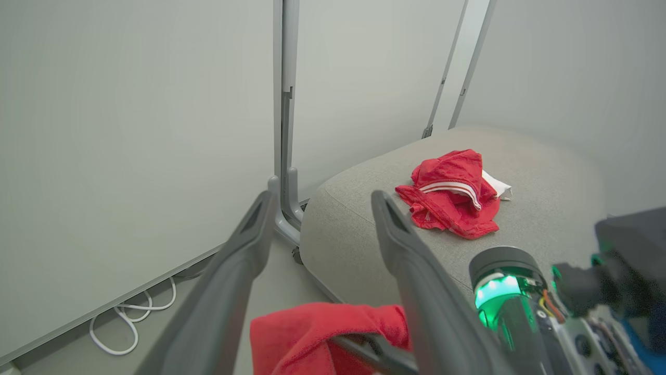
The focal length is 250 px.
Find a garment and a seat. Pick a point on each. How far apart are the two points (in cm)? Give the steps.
Garment: pixel (451, 198), depth ≈ 47.7 cm
Seat: pixel (553, 211), depth ≈ 51.4 cm
Gap across the image ≈ 24.0 cm
Depth gap = 51.4 − 47.7 = 3.7 cm
Straight-line distance = √(gap across the image² + depth gap²) = √(24.0² + 3.7²) = 24.3 cm
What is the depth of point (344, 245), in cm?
51.3
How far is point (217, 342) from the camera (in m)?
0.054
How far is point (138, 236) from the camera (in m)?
0.548
